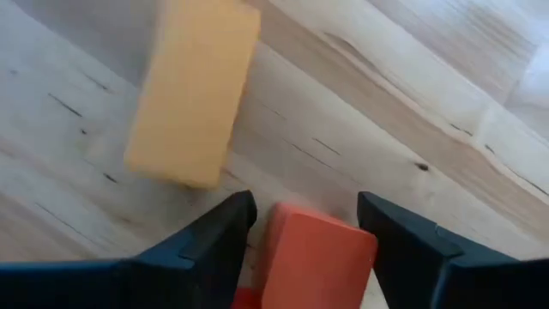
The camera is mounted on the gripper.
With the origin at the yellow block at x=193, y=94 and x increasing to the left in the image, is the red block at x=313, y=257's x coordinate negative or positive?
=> negative
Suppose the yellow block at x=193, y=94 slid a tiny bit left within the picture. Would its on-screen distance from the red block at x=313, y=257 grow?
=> yes
